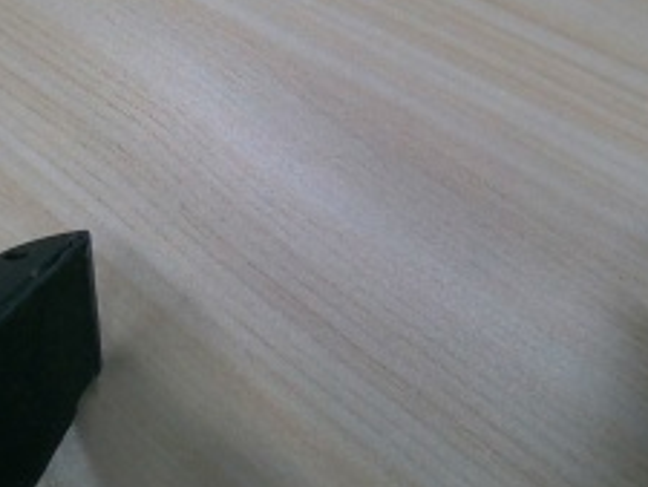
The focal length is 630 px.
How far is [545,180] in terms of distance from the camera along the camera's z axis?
11.3 centimetres

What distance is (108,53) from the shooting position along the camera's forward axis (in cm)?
12.5

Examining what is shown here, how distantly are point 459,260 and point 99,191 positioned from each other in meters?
0.065

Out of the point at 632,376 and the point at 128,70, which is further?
the point at 128,70

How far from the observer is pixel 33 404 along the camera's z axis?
0.064m

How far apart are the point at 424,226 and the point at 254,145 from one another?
35mm

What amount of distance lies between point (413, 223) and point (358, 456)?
0.039 meters

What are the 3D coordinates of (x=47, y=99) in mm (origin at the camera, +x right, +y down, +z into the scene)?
(-54, -28, 120)

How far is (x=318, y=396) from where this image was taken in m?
0.097

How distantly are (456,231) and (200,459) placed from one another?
0.181 feet

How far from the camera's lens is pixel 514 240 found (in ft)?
0.353

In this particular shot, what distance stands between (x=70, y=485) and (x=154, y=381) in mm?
18

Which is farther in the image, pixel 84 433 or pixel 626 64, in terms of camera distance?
pixel 626 64

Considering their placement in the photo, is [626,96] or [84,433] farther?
[626,96]

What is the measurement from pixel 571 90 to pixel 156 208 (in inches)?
3.24

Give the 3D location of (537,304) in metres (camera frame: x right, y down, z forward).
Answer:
(0.035, 0.010, 0.103)

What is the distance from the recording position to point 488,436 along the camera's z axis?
0.310ft

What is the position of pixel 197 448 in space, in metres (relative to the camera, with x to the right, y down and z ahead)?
(-0.019, 0.030, 0.094)

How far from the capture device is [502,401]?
97 mm

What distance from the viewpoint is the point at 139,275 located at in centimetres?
10.5

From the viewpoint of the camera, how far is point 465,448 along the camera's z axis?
94mm
